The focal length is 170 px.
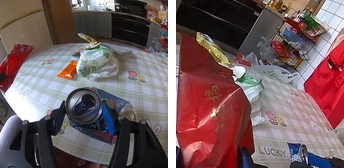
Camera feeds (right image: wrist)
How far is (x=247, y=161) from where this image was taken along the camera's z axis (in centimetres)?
9.5

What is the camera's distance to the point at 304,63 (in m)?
1.802

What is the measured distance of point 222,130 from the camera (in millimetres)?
105

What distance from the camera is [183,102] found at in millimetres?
111

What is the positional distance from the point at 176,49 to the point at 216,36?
1685mm

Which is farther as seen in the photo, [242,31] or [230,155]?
[242,31]

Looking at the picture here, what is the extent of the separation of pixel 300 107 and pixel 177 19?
1.798 metres

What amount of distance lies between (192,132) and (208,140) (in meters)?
0.012

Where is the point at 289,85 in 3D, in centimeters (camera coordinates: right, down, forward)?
(15.3, 0.4, 89.5)

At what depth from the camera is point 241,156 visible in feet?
0.332

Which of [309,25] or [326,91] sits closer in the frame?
[326,91]

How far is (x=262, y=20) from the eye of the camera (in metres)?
2.065

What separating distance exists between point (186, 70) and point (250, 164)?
0.082 meters

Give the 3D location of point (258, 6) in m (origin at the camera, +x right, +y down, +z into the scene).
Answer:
(0.036, -0.944, 1.994)

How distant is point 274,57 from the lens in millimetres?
1821

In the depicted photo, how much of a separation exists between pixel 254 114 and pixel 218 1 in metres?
1.817

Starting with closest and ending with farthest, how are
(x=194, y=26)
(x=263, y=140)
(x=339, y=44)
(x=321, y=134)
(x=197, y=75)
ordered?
(x=197, y=75) → (x=263, y=140) → (x=321, y=134) → (x=339, y=44) → (x=194, y=26)

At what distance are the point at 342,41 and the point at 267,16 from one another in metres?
1.193

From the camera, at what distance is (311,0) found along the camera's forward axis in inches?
72.02

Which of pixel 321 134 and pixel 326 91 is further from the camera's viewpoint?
pixel 326 91

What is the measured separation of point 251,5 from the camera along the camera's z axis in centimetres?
197.1

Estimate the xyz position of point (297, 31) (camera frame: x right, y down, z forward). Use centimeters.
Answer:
(39.8, -52.0, 165.2)

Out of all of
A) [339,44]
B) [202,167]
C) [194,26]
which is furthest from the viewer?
[194,26]
